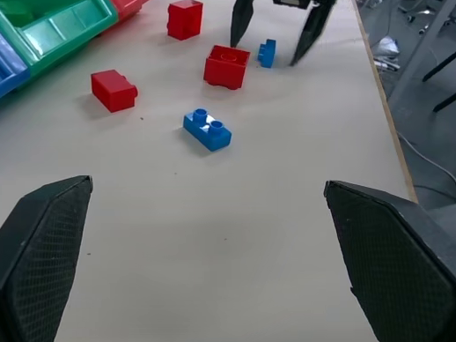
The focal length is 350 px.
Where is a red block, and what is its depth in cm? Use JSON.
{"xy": [111, 87], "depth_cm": 22.9}
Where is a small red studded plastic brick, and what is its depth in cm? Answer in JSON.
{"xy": [186, 12], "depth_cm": 31.8}
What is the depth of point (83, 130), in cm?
21.5
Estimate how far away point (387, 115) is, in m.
0.26
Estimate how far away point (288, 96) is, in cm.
27.0
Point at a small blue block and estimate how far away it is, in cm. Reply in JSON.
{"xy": [207, 129], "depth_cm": 21.3}
